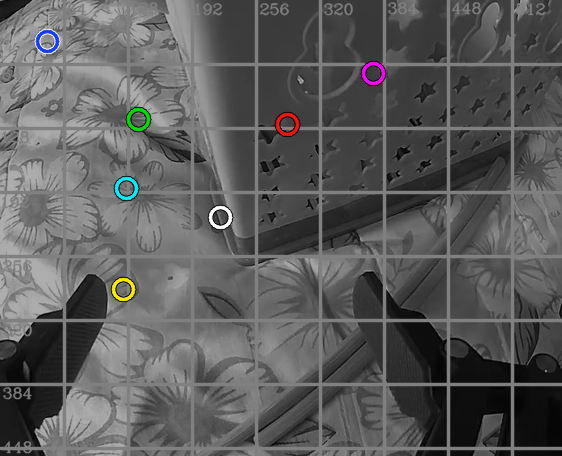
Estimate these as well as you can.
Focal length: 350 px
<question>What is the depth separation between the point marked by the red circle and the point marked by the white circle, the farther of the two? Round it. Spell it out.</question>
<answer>Eight centimetres.</answer>
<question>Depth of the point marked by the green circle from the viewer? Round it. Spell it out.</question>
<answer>Nineteen centimetres.</answer>
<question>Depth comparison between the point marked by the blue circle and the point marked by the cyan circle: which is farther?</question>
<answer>The point marked by the blue circle.</answer>
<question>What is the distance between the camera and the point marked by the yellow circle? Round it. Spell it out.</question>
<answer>Fourteen centimetres.</answer>
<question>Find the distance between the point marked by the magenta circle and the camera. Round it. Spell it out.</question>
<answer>Nine centimetres.</answer>
